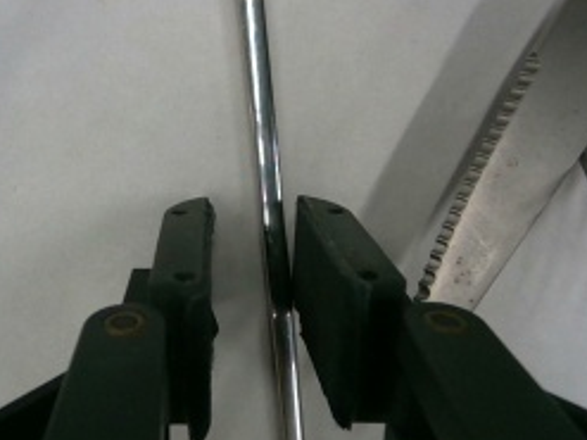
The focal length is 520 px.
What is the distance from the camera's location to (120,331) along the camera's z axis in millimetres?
63

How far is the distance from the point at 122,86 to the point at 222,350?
0.199 ft

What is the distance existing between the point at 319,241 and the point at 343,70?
0.161 feet

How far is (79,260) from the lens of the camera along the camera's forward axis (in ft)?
0.34

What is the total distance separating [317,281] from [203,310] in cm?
2.3

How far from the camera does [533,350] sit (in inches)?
5.01

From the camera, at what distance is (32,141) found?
0.10m

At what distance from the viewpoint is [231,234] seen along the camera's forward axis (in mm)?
111

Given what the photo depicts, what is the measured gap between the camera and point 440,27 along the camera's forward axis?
0.395 feet

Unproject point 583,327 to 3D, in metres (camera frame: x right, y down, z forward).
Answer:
(0.065, 0.024, 0.130)

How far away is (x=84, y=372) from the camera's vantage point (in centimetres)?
5.5

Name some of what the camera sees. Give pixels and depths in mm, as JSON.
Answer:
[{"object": "serrated knife", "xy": [538, 108], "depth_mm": 106}, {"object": "thin metal rod", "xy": [255, 98], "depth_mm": 111}]

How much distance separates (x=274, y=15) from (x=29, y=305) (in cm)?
8.2

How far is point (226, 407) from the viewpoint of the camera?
11.2cm

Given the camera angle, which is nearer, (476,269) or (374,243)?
(374,243)

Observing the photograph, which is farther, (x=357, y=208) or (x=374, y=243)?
(x=357, y=208)

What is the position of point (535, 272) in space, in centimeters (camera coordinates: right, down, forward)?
(5.4, 1.2, 12.7)
